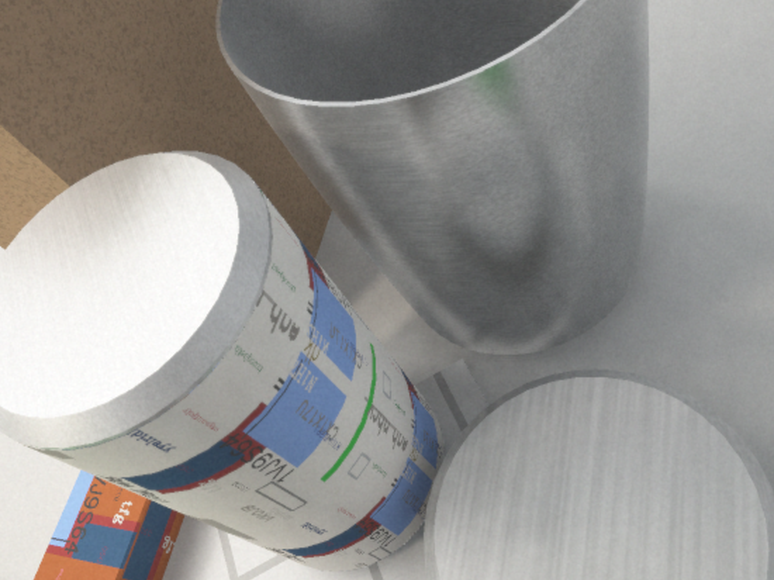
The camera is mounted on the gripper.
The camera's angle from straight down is 38°.
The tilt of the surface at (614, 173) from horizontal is 88°.
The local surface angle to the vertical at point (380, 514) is 0°.
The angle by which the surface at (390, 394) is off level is 90°.
